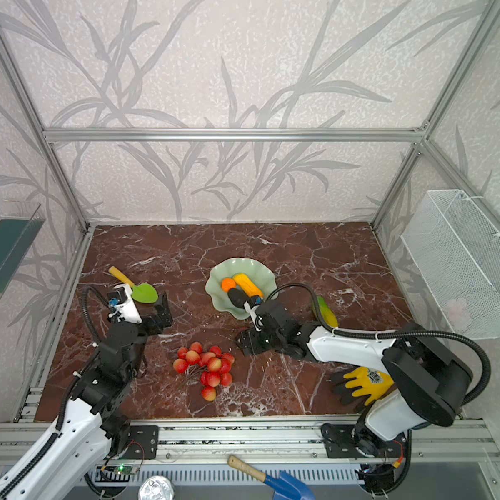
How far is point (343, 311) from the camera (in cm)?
99.5
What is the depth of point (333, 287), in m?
1.059
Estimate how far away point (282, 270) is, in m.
1.097
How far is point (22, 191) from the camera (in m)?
0.904
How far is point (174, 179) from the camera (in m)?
1.119
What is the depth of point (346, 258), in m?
1.146
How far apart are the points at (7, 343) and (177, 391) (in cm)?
48.1
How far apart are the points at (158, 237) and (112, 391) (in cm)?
70.9
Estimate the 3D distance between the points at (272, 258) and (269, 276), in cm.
13.5
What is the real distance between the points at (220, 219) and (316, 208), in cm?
39.1
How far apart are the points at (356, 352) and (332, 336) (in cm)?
5.9
